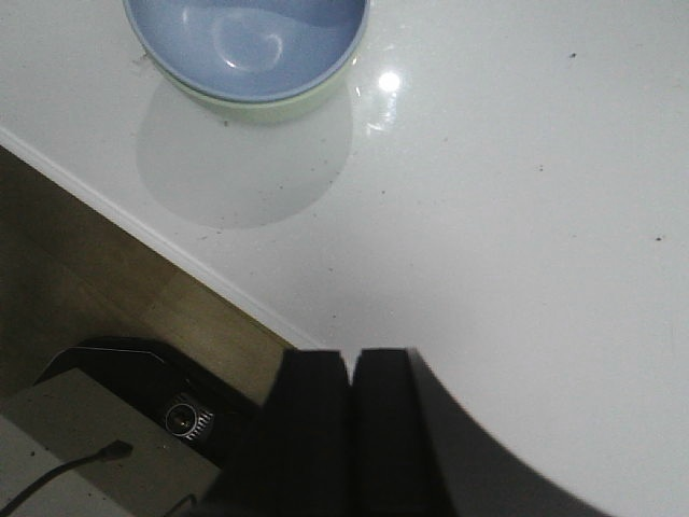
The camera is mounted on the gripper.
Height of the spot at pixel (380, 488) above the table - 238 millimetres
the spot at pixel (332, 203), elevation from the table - 0 millimetres
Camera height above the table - 320 millimetres
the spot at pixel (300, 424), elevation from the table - 232 millimetres
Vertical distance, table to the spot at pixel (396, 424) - 228 millimetres
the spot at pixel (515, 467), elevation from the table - 240 millimetres
